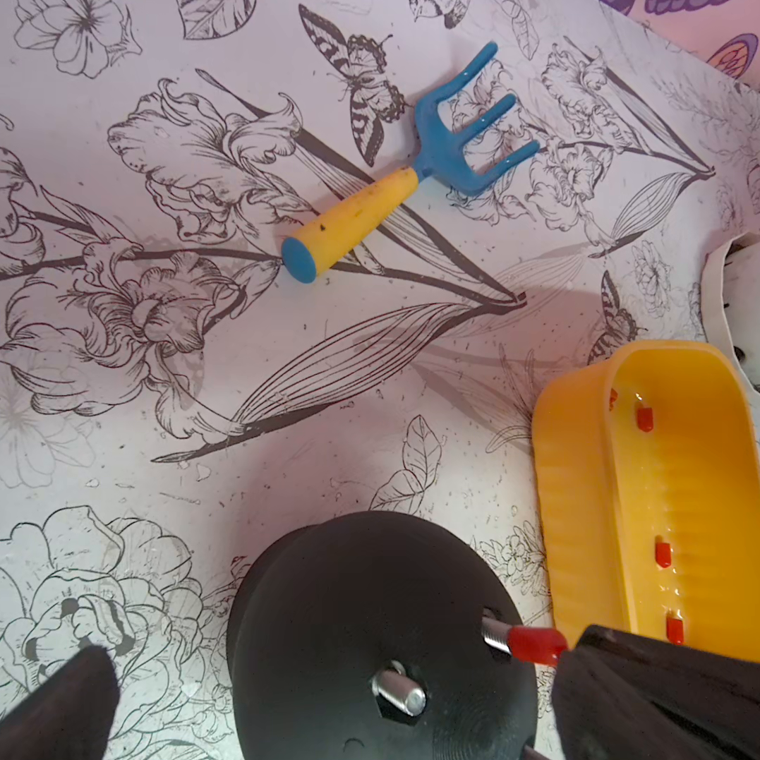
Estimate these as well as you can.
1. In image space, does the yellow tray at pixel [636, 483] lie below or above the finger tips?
above
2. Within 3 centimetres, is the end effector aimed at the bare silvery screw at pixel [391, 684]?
nope
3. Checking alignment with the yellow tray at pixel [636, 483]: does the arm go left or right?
right
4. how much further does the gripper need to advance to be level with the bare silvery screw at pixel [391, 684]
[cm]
2.7 centimetres
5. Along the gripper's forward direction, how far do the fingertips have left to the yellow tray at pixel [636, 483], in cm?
24.7 centimetres
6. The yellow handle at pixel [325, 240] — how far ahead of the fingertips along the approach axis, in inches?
7.8 inches
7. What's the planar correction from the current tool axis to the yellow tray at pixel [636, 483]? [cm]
23.7 centimetres right and 13.2 centimetres down
